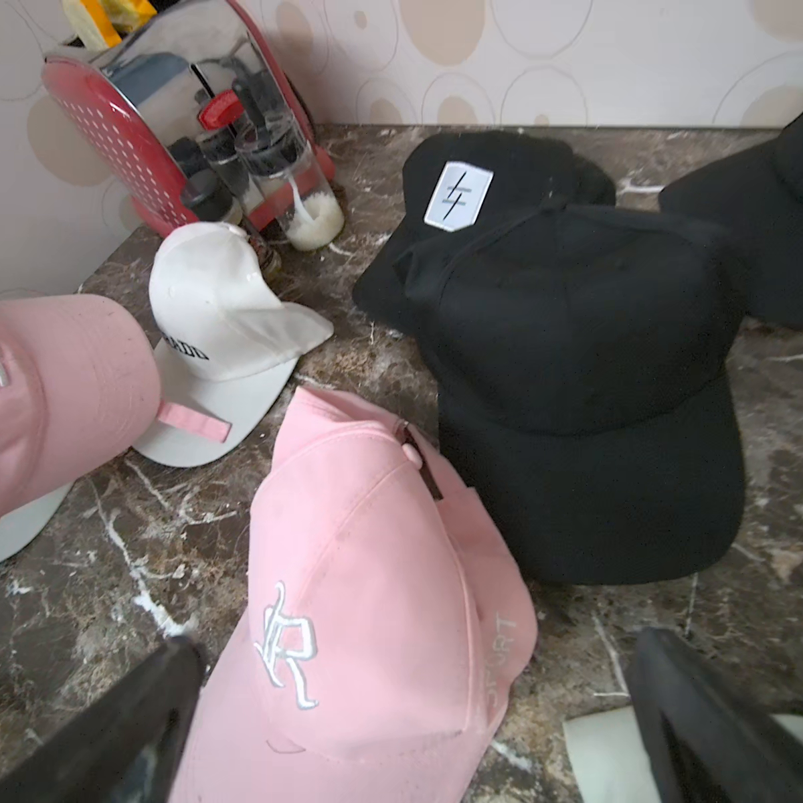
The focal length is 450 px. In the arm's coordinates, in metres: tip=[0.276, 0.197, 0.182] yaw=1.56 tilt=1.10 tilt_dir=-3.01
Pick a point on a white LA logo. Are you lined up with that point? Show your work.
White LA logo: at (277, 623)
Going straight down, the gripper lands at: (509, 706)
Error right in the image ≈ -0.091 m
Error up in the image ≈ 0.026 m
Image right, in the arm's axes = (cos(yaw), sin(yaw)) = (cos(1.56), sin(1.56)) = (0.011, 1.000)
Image up, in the arm's axes = (-sin(yaw), cos(yaw)) = (-1.000, 0.011)
Move = error right × image right + error up × image up = -0.091 × (0.011, 1.000) + 0.026 × (-1.000, 0.011) = (-0.027, -0.091) m
Goal = tip + move = (0.276, 0.197) + (-0.027, -0.091) = (0.249, 0.106) m
Distance to move = √((-0.027)² + (-0.091)²) = 0.095 m
Lined up (within 0.02 m)? 0.095 ≥ 0.02, so no
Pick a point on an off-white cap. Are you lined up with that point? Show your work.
Off-white cap: at (237, 338)
Going straight down, the gripper lands at: (509, 706)
Error right in the image ≈ -0.180 m
Error up in the image ≈ 0.224 m
Image right, in the arm's axes = (cos(yaw), sin(yaw)) = (cos(1.56), sin(1.56)) = (0.011, 1.000)
Image up, in the arm's axes = (-sin(yaw), cos(yaw)) = (-1.000, 0.011)
Move = error right × image right + error up × image up = -0.180 × (0.011, 1.000) + 0.224 × (-1.000, 0.011) = (-0.226, -0.178) m
Goal = tip + move = (0.276, 0.197) + (-0.226, -0.178) = (0.050, 0.019) m
Distance to move = √((-0.226)² + (-0.178)²) = 0.288 m
Lined up (within 0.02 m)? 0.288 ≥ 0.02, so no
